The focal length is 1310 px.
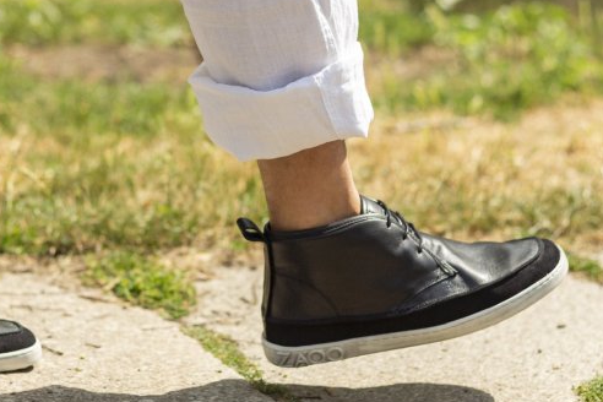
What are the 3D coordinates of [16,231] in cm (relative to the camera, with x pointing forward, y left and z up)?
(212, 46, -5)

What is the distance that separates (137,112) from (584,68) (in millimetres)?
1217

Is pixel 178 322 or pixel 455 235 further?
pixel 455 235

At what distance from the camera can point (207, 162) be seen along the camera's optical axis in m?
2.47

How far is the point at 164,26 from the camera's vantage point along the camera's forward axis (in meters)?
4.20

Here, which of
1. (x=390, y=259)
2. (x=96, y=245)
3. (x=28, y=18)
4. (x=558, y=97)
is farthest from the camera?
(x=28, y=18)

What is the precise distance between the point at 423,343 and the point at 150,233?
0.67m

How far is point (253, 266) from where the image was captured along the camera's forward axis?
2115 mm

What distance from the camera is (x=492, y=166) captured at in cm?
257

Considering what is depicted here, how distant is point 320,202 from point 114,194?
2.69 feet

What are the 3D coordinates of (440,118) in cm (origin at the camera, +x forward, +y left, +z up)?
(308, -33, 20)

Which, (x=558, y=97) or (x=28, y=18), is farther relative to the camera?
(x=28, y=18)

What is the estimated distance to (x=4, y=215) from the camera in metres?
2.17

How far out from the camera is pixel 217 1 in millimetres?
1471

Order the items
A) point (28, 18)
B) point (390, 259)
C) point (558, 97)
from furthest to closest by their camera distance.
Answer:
point (28, 18) > point (558, 97) > point (390, 259)

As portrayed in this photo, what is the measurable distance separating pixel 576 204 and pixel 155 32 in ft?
6.83

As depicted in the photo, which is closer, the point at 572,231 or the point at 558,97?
the point at 572,231

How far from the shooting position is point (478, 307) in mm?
1629

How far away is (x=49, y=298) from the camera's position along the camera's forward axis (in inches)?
75.5

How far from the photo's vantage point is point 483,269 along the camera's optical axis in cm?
165

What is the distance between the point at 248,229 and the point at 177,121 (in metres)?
1.24

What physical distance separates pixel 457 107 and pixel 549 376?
61.3 inches

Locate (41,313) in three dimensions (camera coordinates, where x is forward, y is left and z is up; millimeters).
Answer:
(1859, 370, -159)
